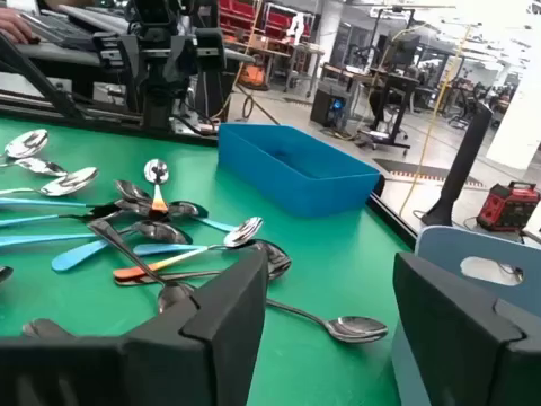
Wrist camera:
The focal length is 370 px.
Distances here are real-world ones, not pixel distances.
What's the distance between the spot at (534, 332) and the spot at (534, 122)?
5209 mm.

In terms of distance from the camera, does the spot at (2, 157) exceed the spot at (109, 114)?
No.

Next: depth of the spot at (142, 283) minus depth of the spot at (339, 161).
-334 mm.

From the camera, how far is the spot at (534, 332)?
58 mm.

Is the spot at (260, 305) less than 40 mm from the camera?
No.

